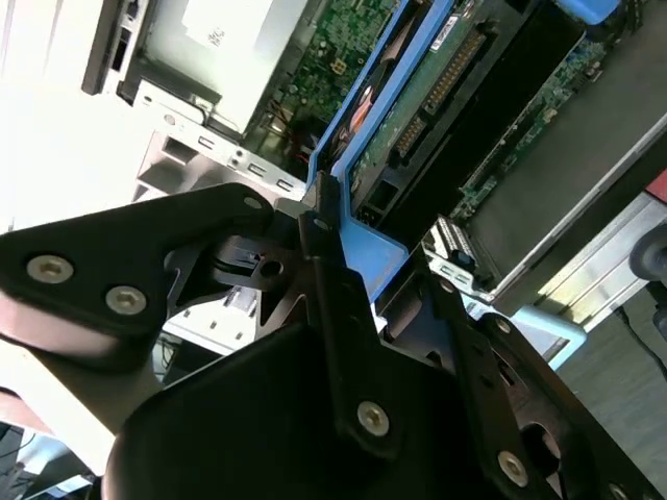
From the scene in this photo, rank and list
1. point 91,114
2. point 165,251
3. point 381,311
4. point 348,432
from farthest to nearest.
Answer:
point 91,114 > point 381,311 > point 165,251 > point 348,432

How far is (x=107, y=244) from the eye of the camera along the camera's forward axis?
76 mm

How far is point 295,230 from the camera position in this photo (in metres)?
0.12

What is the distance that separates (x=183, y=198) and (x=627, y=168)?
30.3 centimetres

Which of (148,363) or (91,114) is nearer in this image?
(148,363)

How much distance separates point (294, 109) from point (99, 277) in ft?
1.23

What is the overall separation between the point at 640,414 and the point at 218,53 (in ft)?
8.02

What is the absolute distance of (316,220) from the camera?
0.387 ft

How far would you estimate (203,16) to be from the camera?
0.820ft

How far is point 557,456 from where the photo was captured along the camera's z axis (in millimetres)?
93

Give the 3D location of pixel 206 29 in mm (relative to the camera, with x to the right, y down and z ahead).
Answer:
(-78, -135, 254)

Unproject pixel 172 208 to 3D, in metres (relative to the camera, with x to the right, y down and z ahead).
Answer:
(-0.036, -0.009, 0.092)

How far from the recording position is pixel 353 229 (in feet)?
0.42

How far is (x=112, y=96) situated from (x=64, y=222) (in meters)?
0.23

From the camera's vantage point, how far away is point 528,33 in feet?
0.35

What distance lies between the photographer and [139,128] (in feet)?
1.45

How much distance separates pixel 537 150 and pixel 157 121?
34.9cm

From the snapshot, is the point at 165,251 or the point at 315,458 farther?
the point at 165,251

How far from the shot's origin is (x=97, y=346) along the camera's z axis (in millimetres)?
64

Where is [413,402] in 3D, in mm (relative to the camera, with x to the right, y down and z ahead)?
(15, 30, 79)

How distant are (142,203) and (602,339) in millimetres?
2047

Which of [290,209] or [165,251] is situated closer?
[165,251]

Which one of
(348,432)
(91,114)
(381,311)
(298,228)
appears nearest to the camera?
(348,432)
